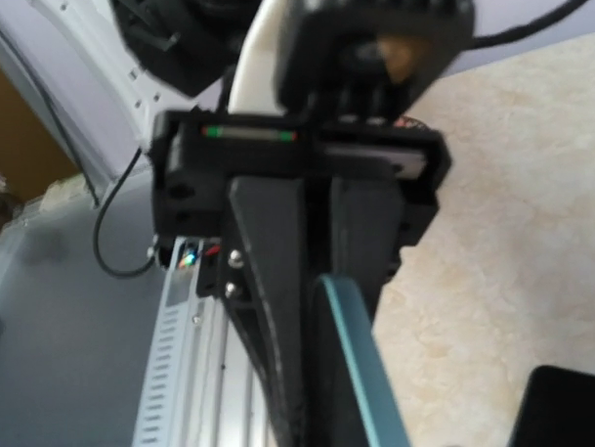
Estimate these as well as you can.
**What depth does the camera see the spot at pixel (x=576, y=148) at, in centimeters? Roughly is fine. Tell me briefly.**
46 cm or so.

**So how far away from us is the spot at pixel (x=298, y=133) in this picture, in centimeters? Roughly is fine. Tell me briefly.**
Roughly 16 cm.

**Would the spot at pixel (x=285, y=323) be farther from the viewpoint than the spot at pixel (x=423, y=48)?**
yes

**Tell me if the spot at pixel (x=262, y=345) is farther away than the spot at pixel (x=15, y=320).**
no

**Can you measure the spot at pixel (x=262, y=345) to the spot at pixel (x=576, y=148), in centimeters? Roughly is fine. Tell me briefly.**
They're about 43 cm apart.

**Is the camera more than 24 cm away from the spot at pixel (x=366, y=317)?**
no

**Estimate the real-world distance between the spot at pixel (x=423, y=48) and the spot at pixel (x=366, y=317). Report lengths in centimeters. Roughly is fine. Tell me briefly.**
~6 cm

